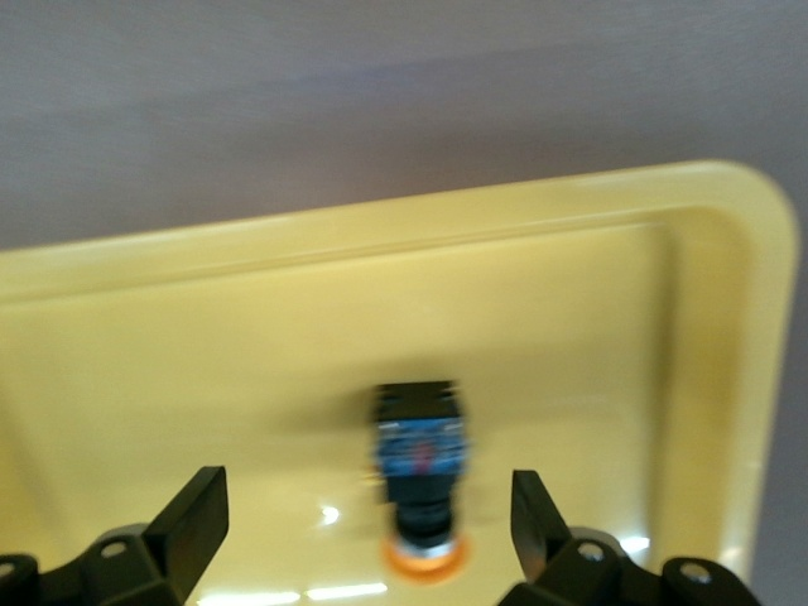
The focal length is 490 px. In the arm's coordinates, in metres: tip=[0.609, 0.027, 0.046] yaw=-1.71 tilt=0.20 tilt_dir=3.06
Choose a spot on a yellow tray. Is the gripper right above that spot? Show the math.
Yellow tray: at (190, 355)
Spot straight below the gripper: (376, 448)
Gap right in the picture ≈ -0.076 m
Gap up in the picture ≈ 0.028 m
Picture right, in the arm's axes = (cos(yaw), sin(yaw)) = (cos(-1.71), sin(-1.71)) = (-0.139, -0.990)
Picture up, in the arm's axes = (-sin(yaw), cos(yaw)) = (0.990, -0.139)
Move = gap right × picture right + gap up × picture up = -0.076 × (-0.139, -0.990) + 0.028 × (0.990, -0.139) = (0.038, 0.071) m
Target = tip + move = (0.609, 0.027) + (0.038, 0.071) = (0.647, 0.098) m
Length of the move = √(0.038² + 0.071²) = 0.081 m
Lined up (within 0.02 m)? 0.081 ≥ 0.02, so no
